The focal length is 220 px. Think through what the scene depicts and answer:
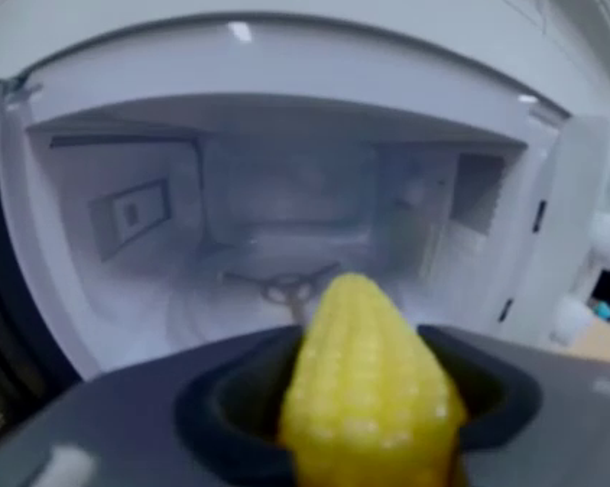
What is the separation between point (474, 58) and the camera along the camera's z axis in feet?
0.177

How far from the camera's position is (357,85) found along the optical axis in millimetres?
68

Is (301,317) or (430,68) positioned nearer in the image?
(430,68)

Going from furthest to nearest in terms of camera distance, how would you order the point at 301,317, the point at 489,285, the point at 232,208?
the point at 232,208 > the point at 301,317 > the point at 489,285

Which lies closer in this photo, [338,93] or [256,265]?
[338,93]

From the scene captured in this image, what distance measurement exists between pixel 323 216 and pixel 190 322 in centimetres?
24.1

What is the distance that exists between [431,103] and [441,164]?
0.375 feet

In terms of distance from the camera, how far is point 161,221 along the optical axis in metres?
0.262

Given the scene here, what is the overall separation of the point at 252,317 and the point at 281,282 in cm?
6.6

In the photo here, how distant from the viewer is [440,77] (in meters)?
0.063

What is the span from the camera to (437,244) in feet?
0.586

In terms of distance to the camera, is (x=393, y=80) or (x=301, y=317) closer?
(x=393, y=80)

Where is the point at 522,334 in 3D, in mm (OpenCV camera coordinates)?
(168, 81, 116)

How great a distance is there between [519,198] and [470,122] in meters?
0.066

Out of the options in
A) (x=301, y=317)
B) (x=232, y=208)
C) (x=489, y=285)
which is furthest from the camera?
(x=232, y=208)

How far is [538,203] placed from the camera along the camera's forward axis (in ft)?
0.289

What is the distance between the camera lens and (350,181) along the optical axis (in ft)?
1.088

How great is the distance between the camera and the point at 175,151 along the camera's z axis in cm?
27.0

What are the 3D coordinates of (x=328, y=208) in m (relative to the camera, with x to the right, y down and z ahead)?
(0.038, -0.057, 0.353)

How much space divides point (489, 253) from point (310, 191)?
0.271 m

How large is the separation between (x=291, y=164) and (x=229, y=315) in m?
0.226

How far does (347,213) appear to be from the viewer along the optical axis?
1.160ft

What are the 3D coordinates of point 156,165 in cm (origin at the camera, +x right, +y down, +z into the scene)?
(-18.4, -8.9, 24.3)
